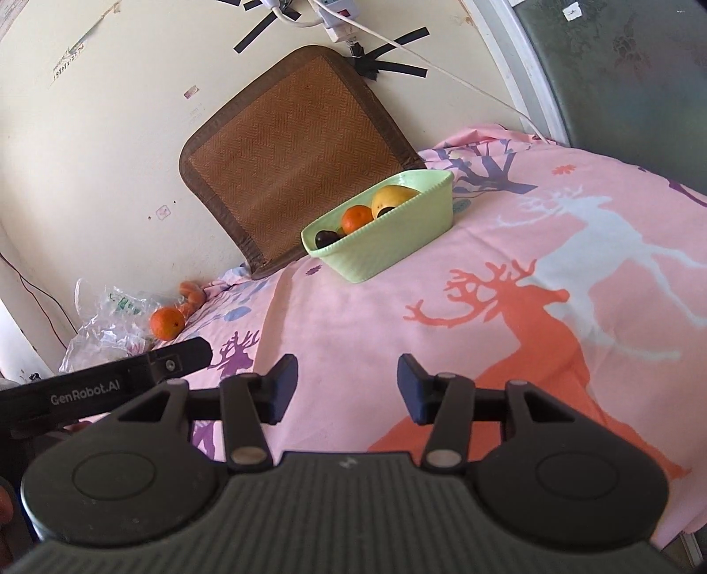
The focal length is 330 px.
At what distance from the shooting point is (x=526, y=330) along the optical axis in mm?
176

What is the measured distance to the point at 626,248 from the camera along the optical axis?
0.168 meters

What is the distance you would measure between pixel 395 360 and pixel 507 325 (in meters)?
0.078

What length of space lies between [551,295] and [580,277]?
0.027 meters

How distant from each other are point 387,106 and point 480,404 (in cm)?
58.8

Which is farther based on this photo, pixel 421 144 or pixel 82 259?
pixel 82 259

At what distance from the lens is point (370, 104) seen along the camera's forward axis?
0.525 metres

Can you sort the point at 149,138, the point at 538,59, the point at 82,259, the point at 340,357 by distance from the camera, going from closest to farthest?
the point at 340,357, the point at 538,59, the point at 149,138, the point at 82,259

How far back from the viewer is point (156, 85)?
1.647 feet

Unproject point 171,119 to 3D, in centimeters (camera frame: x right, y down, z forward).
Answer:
(-35.2, -33.1, 54.0)

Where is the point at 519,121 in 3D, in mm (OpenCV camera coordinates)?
(358, -333, 548)

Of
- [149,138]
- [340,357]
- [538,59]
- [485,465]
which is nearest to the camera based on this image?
[485,465]

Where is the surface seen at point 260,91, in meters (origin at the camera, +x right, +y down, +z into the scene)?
(-0.154, -0.350, 0.515)

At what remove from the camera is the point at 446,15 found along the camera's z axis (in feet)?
1.506

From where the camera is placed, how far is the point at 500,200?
325 mm

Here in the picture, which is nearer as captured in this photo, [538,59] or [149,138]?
[538,59]

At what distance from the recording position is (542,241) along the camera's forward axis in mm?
230

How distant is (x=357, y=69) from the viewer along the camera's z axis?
1.663 feet

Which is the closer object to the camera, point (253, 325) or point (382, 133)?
point (253, 325)

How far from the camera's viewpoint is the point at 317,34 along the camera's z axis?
479 mm

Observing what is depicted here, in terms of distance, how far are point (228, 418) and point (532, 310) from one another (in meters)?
0.186

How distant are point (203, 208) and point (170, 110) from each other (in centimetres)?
22.4

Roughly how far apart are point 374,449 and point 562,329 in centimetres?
12.9
